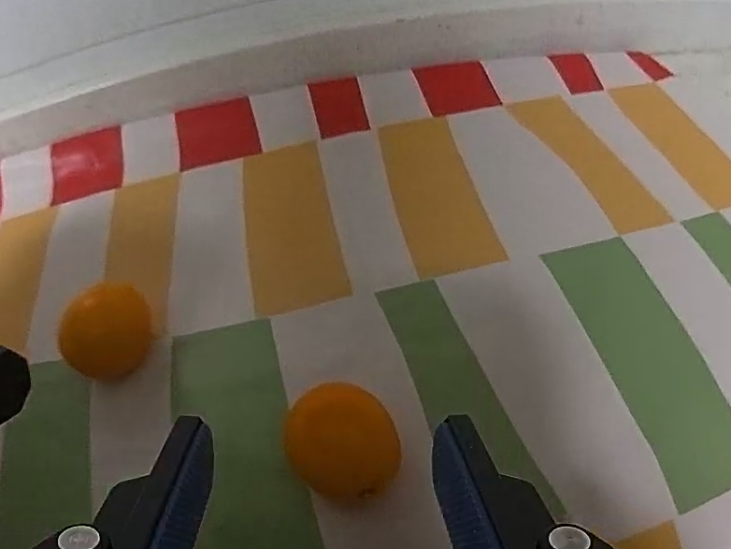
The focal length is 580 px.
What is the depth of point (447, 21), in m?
0.295
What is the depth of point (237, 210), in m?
0.257
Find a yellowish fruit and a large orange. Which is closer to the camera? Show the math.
Yellowish fruit: pixel (108, 322), depth ≈ 18.7 cm
Large orange: pixel (342, 443), depth ≈ 14.6 cm
Compare the depths: 14.6 < 18.7
Closer to the camera: large orange
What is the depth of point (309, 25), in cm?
29.1
